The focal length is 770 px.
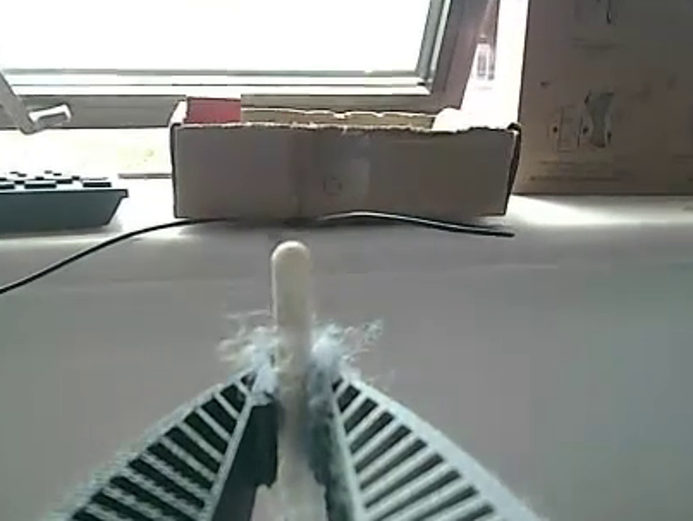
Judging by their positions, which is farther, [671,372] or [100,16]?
[100,16]

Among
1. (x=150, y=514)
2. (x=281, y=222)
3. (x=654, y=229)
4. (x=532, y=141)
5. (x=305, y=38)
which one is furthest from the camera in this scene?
(x=305, y=38)

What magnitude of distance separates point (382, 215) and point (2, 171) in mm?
209

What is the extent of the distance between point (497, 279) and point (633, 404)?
5.58 inches

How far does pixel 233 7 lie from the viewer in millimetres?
734

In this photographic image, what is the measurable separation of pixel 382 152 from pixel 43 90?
0.414 metres

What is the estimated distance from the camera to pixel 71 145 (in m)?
0.712

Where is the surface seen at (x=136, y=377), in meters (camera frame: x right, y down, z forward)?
(-0.118, 0.066, 0.433)

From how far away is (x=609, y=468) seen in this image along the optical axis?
53.8 cm

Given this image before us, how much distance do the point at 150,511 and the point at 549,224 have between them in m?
0.401

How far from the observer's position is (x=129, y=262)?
1.279ft

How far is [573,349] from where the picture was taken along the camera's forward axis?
1.657 feet

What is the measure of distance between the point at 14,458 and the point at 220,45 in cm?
45.7

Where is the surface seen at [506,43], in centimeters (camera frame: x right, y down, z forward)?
(11.5, -15.7, 57.0)

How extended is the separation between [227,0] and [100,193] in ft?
1.320

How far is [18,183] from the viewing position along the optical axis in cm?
39.1

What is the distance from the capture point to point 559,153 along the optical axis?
55.6cm

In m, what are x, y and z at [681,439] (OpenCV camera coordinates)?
(0.230, 0.123, 0.548)

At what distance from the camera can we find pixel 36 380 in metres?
0.418

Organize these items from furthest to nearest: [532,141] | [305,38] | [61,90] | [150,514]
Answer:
[305,38] > [61,90] > [532,141] > [150,514]

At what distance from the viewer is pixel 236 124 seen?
1.274ft

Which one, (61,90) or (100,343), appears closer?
(100,343)

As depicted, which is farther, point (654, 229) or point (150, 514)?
point (654, 229)
